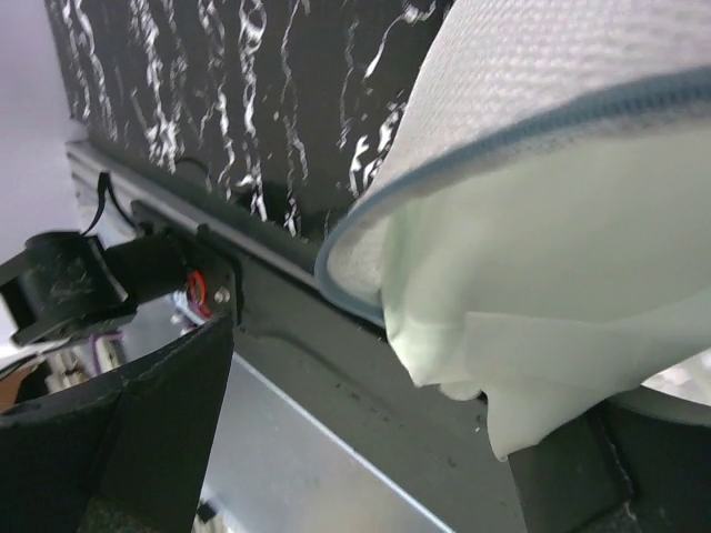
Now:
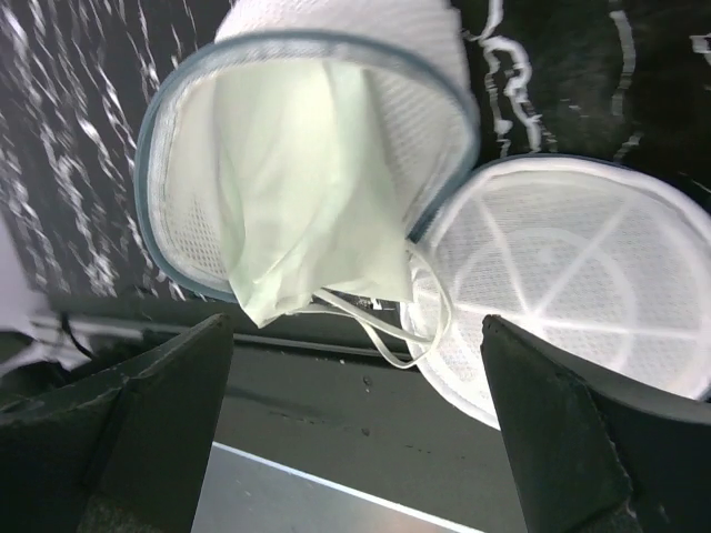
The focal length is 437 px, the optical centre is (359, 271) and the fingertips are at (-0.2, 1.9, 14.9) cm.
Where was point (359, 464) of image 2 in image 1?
[427, 483]
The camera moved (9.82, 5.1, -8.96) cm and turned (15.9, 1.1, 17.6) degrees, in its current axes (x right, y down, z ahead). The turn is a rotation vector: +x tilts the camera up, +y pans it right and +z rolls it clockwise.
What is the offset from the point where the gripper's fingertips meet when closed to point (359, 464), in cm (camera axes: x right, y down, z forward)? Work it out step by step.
Same point in image 1: (427, 483)
Lens distortion: small
Corrected for the turn = (427, 483) rotated by (-15.9, -1.1, -17.6) degrees = (524, 619)
Disparity in x = 524 − 359 = 165 px
Pixels from centre = 524 − 359 = 165 px
Depth = (focal length × move right − pixels from centre × move ahead) / disparity = (437 × 9.82 − 165 × (-8.96)) / 165 = (4291.34 − (-1478.4)) / 165 = 5769.74 / 165 = 35.0 cm
Right of the camera = (x − centre x) × depth / focal length = (359 − 359) × 35.0 / 437 = 0.0 cm
Down from the camera = (y − centre y) × depth / focal length = (464 − 271) × 35.0 / 437 = 15.5 cm
Offset = (right, down, depth) − fingertips = (0.0, 15.5, 35.0) − (-0.2, 1.9, 14.9) = (0.2, 13.6, 20.1) cm
Between the fingers? no
